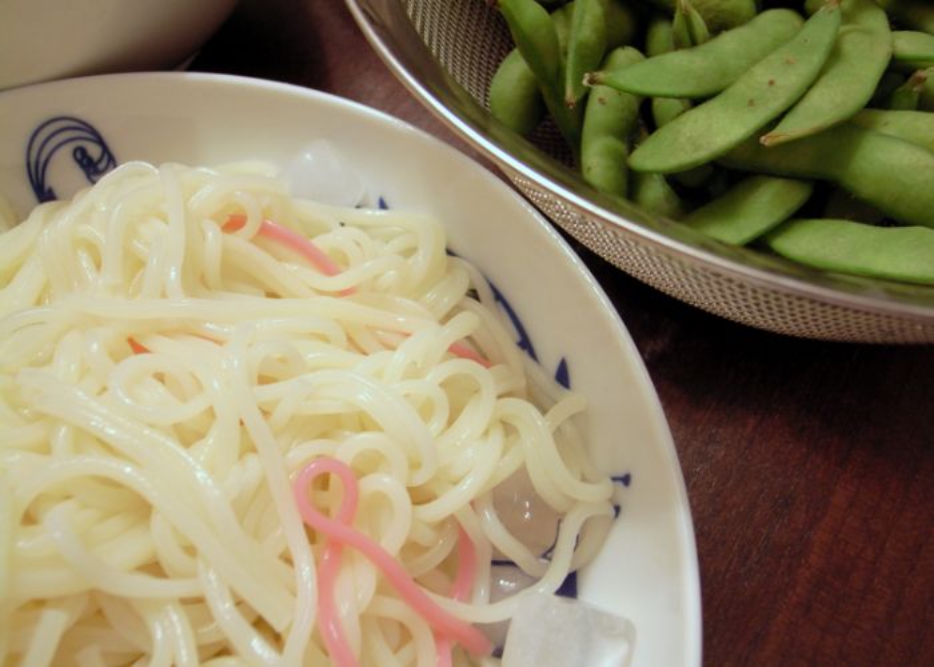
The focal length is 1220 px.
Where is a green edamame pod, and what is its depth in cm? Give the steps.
Pixel: (707, 60)
Edges: (590, 82), (801, 26)
Span in the image = √((801 − 590)² + (82 − 26)²) = 218 px
Physical span ≈ 5.3 cm
Distance = focal length × physical span / span in the image = 1220 × 5.3 / 218 = 29.7 cm
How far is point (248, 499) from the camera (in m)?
0.266
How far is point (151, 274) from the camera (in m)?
0.285
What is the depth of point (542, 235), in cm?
29.0
